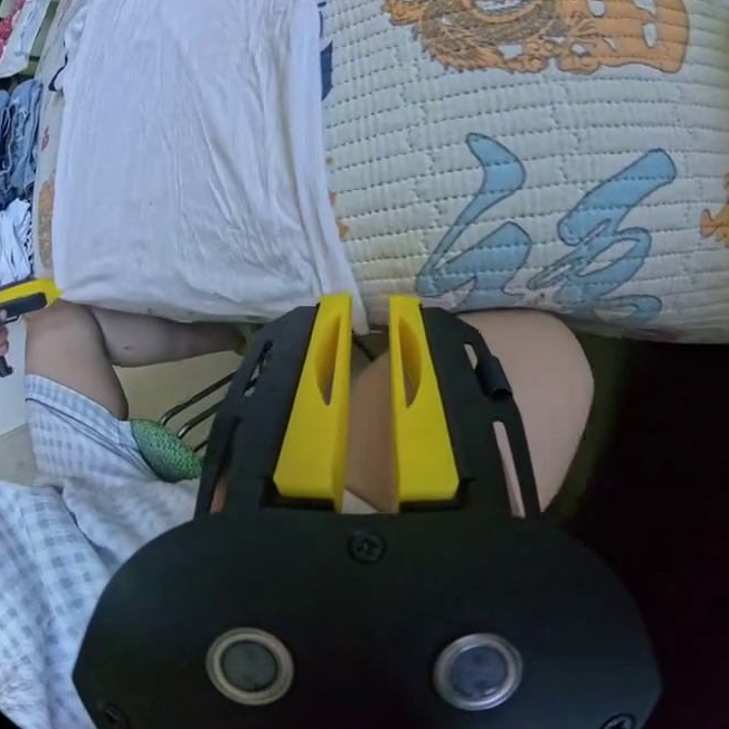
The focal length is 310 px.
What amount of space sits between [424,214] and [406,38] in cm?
9.6

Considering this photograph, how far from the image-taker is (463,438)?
71mm

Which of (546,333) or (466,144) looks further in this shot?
(546,333)

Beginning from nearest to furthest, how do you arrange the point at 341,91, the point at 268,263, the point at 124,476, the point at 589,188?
the point at 589,188 < the point at 341,91 < the point at 268,263 < the point at 124,476

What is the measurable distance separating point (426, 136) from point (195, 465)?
0.380 metres

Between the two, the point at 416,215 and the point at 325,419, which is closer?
the point at 325,419

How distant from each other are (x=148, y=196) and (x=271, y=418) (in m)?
0.249

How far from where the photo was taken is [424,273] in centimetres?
15.0

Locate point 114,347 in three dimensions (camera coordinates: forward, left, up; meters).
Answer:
(0.471, 0.457, 0.012)

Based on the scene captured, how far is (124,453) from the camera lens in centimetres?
31.1

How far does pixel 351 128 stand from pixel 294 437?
0.145m

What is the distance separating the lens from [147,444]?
331mm

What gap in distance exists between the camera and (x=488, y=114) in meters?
0.102

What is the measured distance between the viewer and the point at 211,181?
0.556 feet

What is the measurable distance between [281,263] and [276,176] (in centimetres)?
5.4

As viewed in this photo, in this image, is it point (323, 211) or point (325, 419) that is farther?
point (323, 211)

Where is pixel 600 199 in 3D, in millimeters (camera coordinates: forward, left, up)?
(101, -105, 68)

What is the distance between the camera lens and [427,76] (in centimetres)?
10.5

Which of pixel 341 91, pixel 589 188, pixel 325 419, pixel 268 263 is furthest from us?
pixel 268 263

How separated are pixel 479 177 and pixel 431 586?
14.3 cm

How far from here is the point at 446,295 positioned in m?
0.156

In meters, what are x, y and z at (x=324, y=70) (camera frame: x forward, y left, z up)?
(0.119, 0.023, 0.155)

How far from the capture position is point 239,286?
0.211 metres
